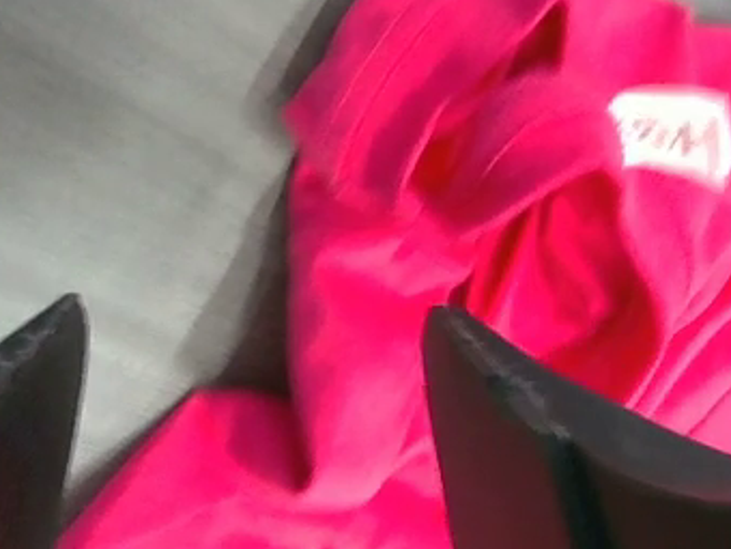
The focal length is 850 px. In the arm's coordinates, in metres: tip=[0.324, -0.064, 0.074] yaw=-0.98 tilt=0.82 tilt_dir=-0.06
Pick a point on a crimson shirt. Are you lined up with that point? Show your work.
Crimson shirt: at (332, 343)
Spot straight below the gripper: (119, 240)
Offset right in the picture ≈ 0.046 m
Offset up in the picture ≈ -0.028 m
Picture right, in the arm's axes = (cos(yaw), sin(yaw)) = (cos(-0.98), sin(-0.98)) = (0.557, -0.830)
Picture up, in the arm's axes = (-sin(yaw), cos(yaw)) = (0.830, 0.557)
Move = offset right · picture right + offset up · picture up = 0.046 · (0.557, -0.830) + (-0.028) · (0.830, 0.557) = (0.002, -0.054) m
Goal = tip + move = (0.324, -0.064) + (0.002, -0.054) = (0.326, -0.118) m
Distance to move = √(0.002² + (-0.054)²) = 0.054 m
Lined up (within 0.02 m)? 0.054 ≥ 0.02, so no
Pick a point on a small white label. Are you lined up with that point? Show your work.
Small white label: at (671, 134)
Spot straight below the gripper: (119, 240)
Offset right in the picture ≈ 0.131 m
Offset up in the picture ≈ 0.022 m
Picture right, in the arm's axes = (cos(yaw), sin(yaw)) = (cos(-0.98), sin(-0.98)) = (0.557, -0.830)
Picture up, in the arm's axes = (-sin(yaw), cos(yaw)) = (0.830, 0.557)
Move = offset right · picture right + offset up · picture up = 0.131 · (0.557, -0.830) + 0.022 · (0.830, 0.557) = (0.091, -0.096) m
Goal = tip + move = (0.324, -0.064) + (0.091, -0.096) = (0.415, -0.160) m
Distance to move = √(0.091² + (-0.096)²) = 0.132 m
Lined up (within 0.02 m)? 0.132 ≥ 0.02, so no
